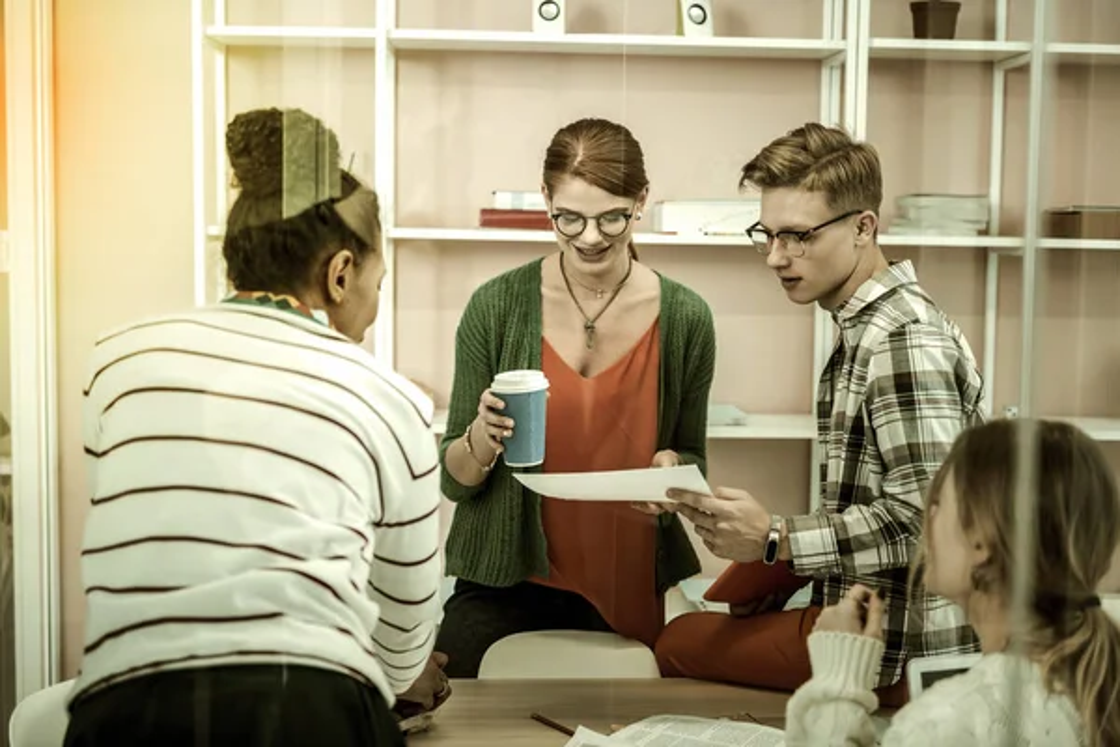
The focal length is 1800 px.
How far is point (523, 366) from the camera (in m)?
2.479
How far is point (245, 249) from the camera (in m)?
2.316
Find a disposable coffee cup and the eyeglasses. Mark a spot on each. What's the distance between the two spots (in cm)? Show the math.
Disposable coffee cup: pixel (523, 415), depth ≈ 247.2 cm
Eyeglasses: pixel (788, 238), depth ≈ 257.4 cm
Offset across the image ≈ 45.3 cm
Depth offset = 257.4 − 247.2 = 10.2 cm
Total distance = √(offset across the image² + depth offset²) = √(45.3² + 10.2²) = 46.4 cm
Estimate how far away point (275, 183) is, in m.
2.322
